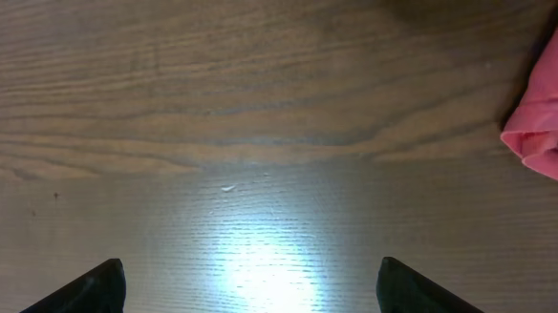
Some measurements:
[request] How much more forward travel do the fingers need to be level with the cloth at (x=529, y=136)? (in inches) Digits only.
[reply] 4.5
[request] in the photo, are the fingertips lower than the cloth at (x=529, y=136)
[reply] yes
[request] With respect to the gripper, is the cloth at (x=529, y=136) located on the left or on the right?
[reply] right
